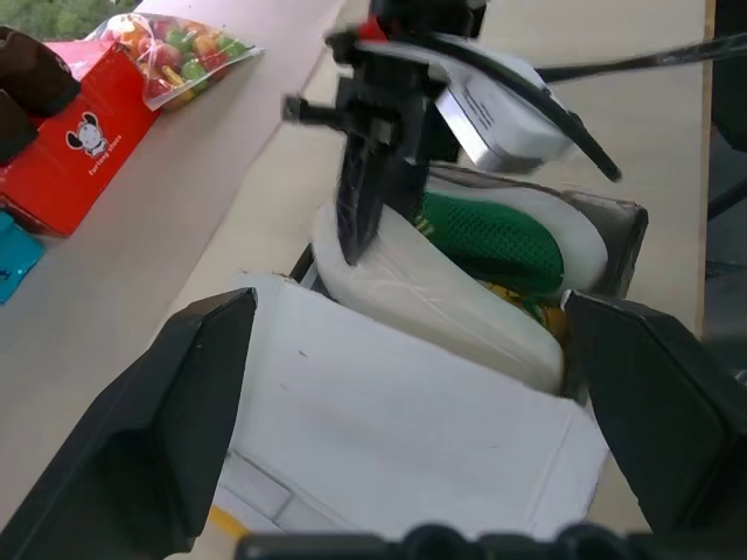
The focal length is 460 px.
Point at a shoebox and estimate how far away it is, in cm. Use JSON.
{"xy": [55, 180], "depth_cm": 42.2}
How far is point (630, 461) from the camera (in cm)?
7.6
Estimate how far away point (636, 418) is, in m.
0.075
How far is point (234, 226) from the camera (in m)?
0.398
